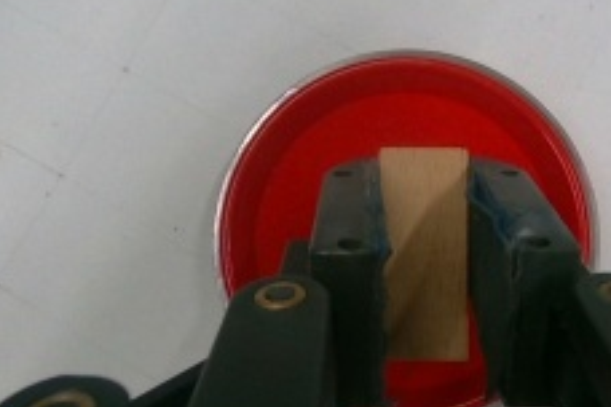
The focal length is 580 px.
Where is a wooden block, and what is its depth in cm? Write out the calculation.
Position in the image: (422, 172)
Opposite edges: (423, 148), (423, 357)
Span in pixels = 357 - 148 = 209 px
True span ≈ 3.6 cm
Distance from the camera = focal length · true span / span in pixels = 580 · 3.6 / 209 = 10.0 cm
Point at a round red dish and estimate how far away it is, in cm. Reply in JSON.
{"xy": [405, 97], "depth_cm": 12.4}
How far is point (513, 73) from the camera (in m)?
0.135
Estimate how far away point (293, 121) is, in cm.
12.3
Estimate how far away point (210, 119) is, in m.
0.139
